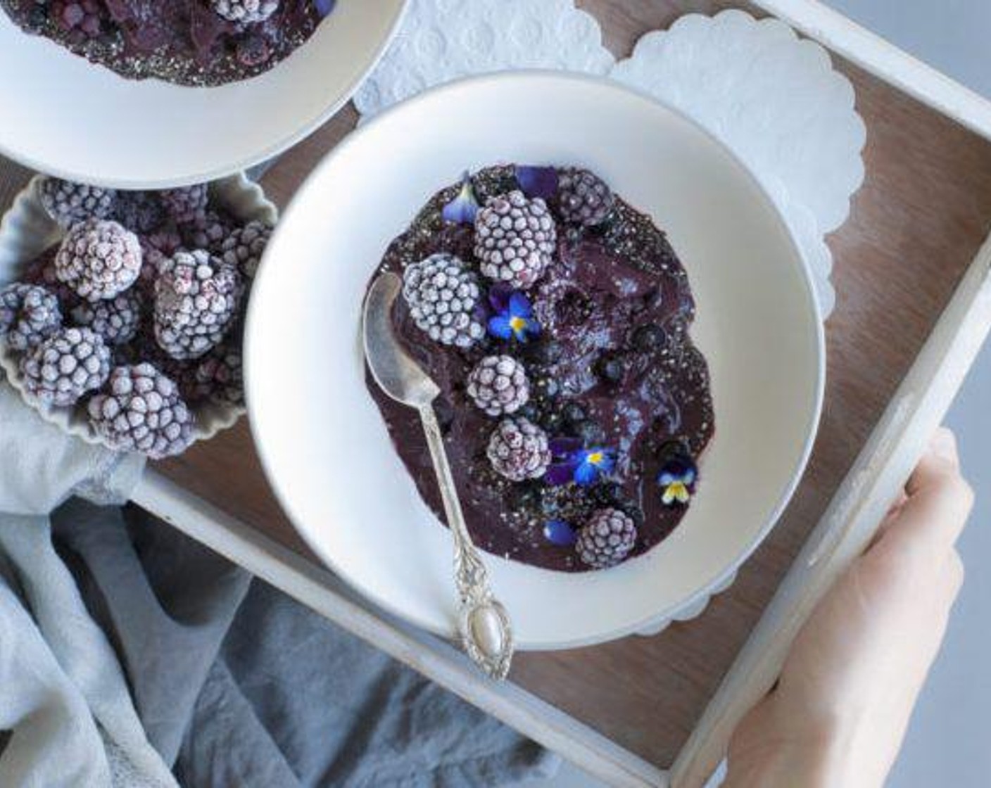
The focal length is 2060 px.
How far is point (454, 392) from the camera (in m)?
0.61
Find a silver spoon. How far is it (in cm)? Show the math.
Pixel: (466, 558)
Edge pixels: (374, 281), (502, 677)
Span in the image = sqrt((502 - 374)^2 + (677 - 281)^2) = 416 px
Actual span: about 12.2 cm
Depth = focal length * actual span / span in the image = 2060 * 12.2 / 416 = 60.4 cm
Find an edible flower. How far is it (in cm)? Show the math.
Pixel: (578, 463)
Edge pixels: (551, 464), (614, 462)
Span in the image = sqrt((614 - 551)^2 + (464 - 462)^2) = 63 px
Actual span: about 1.9 cm
Depth = focal length * actual span / span in the image = 2060 * 1.9 / 63 = 62.1 cm
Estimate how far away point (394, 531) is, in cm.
62.0
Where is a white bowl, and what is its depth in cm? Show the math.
Pixel: (352, 433)
Edge pixels: (250, 366), (821, 330)
Span in the image = sqrt((821 - 250)^2 + (366 - 330)^2) = 572 px
Actual span: about 16.9 cm
Depth = focal length * actual span / span in the image = 2060 * 16.9 / 572 = 60.9 cm
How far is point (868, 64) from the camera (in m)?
0.59
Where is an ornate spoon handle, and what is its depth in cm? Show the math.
Pixel: (469, 571)
Edge pixels: (425, 407), (498, 678)
Span in the image = sqrt((498 - 425)^2 + (678 - 407)^2) = 281 px
Actual span: about 8.3 cm
Depth = focal length * actual span / span in the image = 2060 * 8.3 / 281 = 60.8 cm
